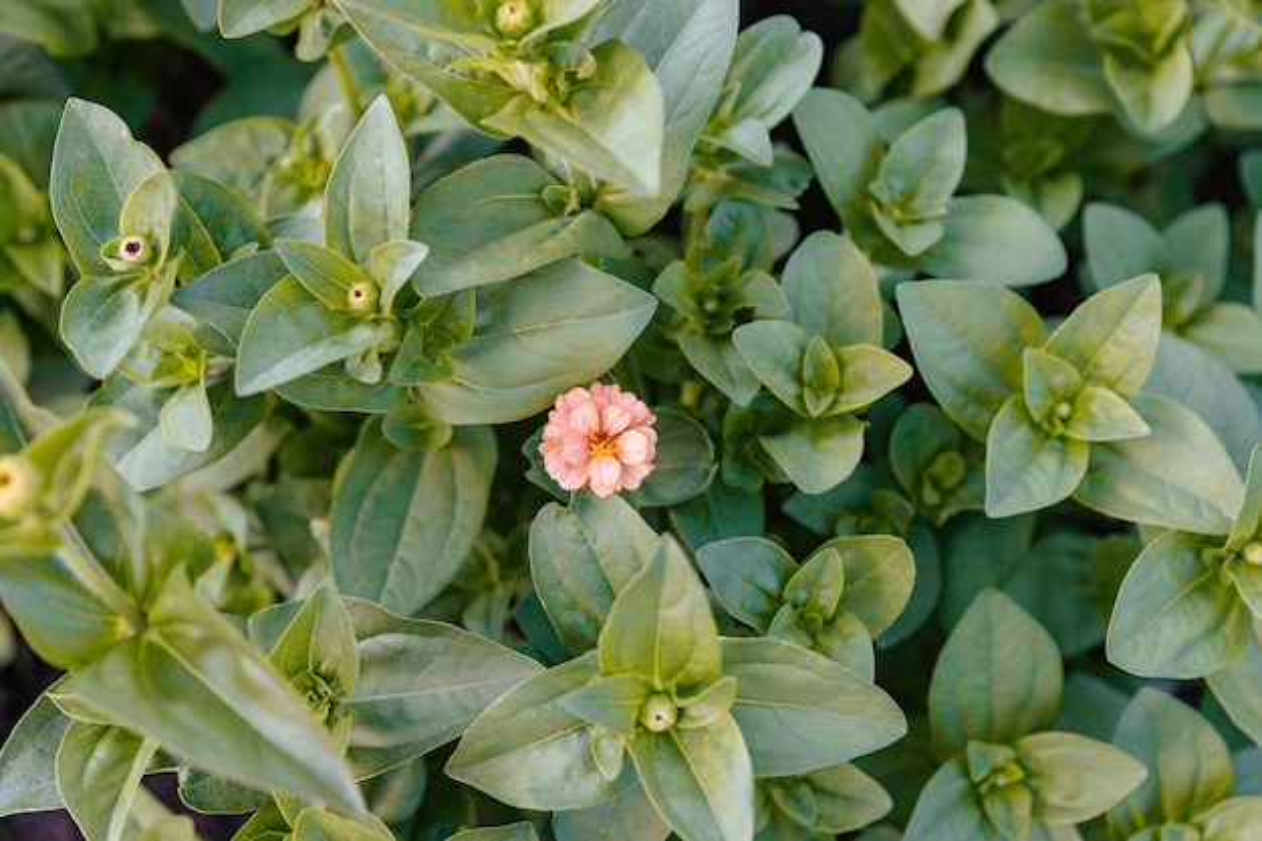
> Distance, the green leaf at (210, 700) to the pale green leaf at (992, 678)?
28.8 cm
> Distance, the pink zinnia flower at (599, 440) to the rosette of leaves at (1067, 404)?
17.1 cm
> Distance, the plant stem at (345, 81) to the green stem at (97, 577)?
24.5 cm
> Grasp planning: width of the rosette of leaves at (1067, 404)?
9.8 cm
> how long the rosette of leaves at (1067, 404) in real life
13.9 cm
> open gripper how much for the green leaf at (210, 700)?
3.5 cm
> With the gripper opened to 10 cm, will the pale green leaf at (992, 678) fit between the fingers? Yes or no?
yes
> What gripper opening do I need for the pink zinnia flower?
3.7 cm
